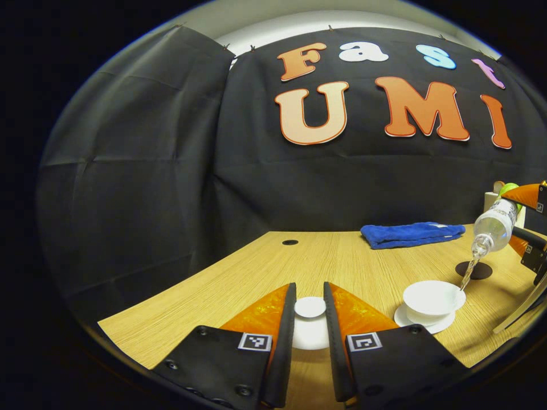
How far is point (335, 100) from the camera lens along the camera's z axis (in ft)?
2.03

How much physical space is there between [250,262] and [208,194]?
1.365 ft

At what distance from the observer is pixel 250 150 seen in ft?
2.68

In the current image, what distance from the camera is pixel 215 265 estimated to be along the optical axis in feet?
1.49

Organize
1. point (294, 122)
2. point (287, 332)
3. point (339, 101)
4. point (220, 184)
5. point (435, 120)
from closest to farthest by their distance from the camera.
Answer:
point (287, 332) → point (435, 120) → point (339, 101) → point (294, 122) → point (220, 184)

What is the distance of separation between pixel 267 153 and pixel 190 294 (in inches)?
27.13

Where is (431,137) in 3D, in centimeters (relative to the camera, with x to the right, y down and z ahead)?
(57.7, -30.3, 45.0)

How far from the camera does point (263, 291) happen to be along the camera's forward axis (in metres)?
0.32

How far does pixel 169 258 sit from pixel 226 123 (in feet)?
2.45

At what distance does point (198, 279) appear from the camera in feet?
1.18

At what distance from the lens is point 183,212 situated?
1.934 feet

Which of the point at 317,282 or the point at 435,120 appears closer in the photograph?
the point at 317,282

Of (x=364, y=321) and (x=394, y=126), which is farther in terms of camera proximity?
(x=394, y=126)

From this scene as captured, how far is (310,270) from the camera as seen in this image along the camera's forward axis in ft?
1.33

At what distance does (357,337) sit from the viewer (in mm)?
55

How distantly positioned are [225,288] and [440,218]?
30.56 inches

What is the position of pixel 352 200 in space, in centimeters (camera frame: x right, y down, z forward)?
(30.3, -1.9, 65.1)

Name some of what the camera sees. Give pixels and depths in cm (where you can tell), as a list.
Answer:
- folded blue cloth [412, 234]: 44.6 cm
- dark round coaster [478, 271]
- white box [492, 199]
- white teacup lid [309, 307]: 10.1 cm
- wooden table [227, 285]: 34.6 cm
